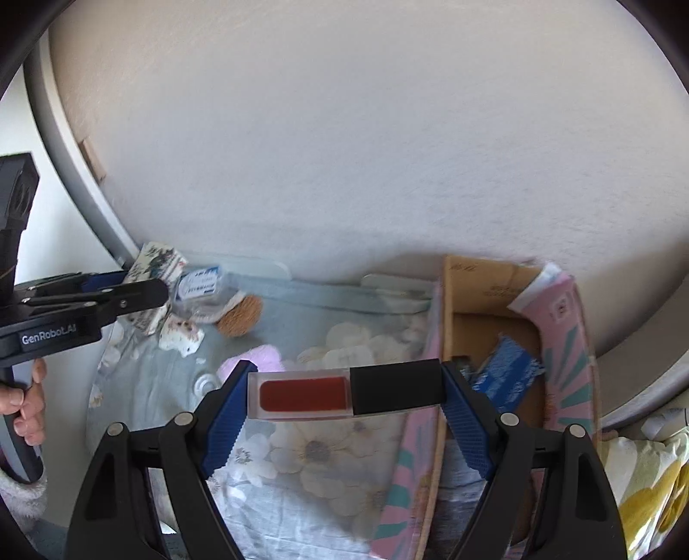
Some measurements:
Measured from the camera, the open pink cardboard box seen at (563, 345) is 222 mm away.
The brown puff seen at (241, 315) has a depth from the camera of 313 mm.
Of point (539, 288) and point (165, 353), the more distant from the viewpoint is point (165, 353).
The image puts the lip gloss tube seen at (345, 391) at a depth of 98 mm.
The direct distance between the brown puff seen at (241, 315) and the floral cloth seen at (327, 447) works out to 188 mm.
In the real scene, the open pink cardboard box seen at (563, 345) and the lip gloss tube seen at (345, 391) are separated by 286 mm, point to point.
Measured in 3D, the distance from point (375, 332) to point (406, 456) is 157 mm.
